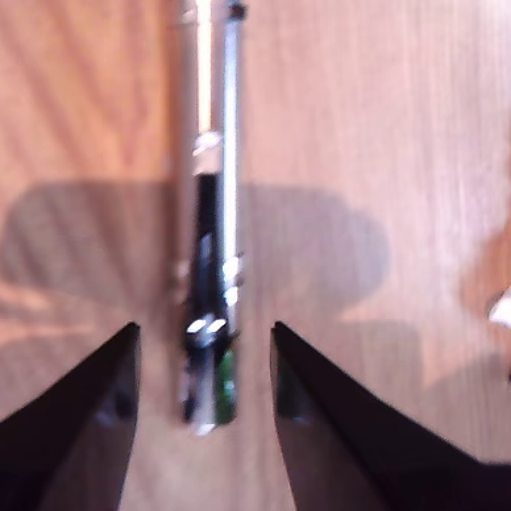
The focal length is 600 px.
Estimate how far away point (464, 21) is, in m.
0.170
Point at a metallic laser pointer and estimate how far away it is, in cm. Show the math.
Location: (208, 12)
Edge pixels: (177, 178), (237, 178)
Size in pixels = 237 - 177 = 60 px
True size ≈ 1.4 cm
Depth = focal length * true size / size in pixels = 600 * 1.4 / 60 = 14.0 cm
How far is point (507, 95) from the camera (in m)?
0.179
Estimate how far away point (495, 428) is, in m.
0.199
